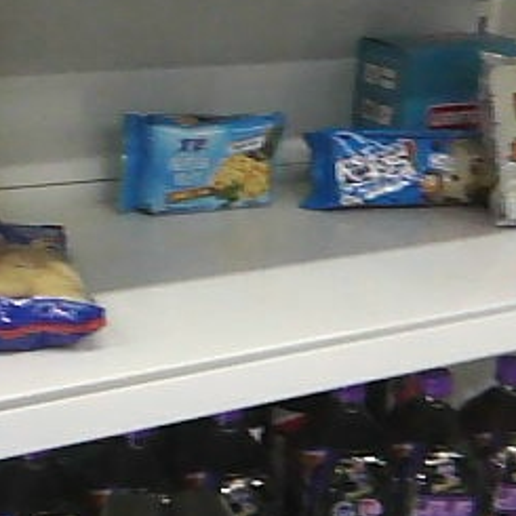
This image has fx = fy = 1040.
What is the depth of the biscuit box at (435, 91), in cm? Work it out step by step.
Real size ~ 9.2 cm
Endpoints: (434, 130), (437, 35)
Size in the image = sqrt((437 - 434)**2 + (130 - 35)**2) = 95 px
Distance = focal length * real size / size in the image = 1040 * 9.2 / 95 = 100.7 cm
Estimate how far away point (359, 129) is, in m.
1.069
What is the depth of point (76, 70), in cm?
94.2
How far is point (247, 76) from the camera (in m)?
1.019
